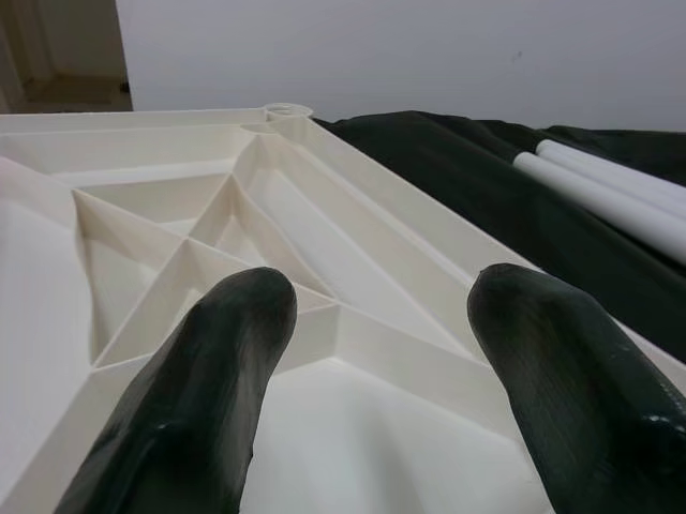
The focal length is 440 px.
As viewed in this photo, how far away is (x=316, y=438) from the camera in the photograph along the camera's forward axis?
0.172 m

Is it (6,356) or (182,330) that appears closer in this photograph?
(182,330)

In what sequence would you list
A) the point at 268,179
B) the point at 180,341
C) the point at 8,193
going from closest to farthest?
the point at 180,341
the point at 8,193
the point at 268,179

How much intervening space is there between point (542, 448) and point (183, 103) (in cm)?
55.2

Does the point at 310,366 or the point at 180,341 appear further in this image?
the point at 310,366

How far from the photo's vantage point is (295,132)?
438mm

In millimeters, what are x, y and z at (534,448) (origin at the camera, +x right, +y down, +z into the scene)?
(33, 34, 77)

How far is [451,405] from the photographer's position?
194 mm

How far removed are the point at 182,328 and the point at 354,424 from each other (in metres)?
0.128

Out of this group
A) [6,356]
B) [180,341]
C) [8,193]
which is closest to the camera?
[180,341]

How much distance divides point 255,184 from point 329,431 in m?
0.227

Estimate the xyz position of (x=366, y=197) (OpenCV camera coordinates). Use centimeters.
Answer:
(1.4, -4.7, 34.8)

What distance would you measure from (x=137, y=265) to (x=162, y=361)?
196 millimetres

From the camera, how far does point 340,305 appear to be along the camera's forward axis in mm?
206

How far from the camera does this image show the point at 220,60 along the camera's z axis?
1.693ft

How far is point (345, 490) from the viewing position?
0.511 feet

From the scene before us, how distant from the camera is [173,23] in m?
0.481

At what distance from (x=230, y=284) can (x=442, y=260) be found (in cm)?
20.8

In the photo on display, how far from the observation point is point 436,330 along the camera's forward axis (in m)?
0.243

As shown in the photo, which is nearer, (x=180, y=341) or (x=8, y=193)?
(x=180, y=341)

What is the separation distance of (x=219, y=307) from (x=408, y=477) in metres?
0.123

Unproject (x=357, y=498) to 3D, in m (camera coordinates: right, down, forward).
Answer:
(0.003, 0.086, 0.154)

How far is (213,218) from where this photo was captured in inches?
10.81
